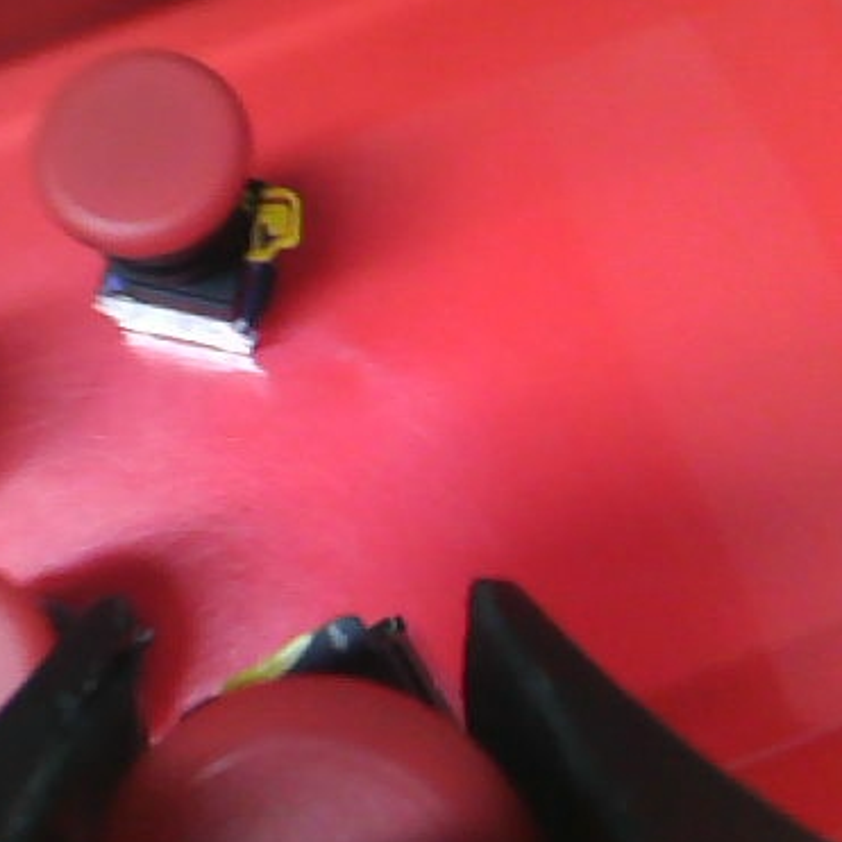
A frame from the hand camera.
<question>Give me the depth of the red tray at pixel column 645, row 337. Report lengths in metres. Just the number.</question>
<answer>0.249</answer>
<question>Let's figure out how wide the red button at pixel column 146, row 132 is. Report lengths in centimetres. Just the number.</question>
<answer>3.6</answer>
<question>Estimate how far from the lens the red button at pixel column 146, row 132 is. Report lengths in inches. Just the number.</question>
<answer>7.4</answer>
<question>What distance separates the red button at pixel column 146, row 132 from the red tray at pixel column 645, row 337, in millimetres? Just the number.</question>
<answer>124</answer>
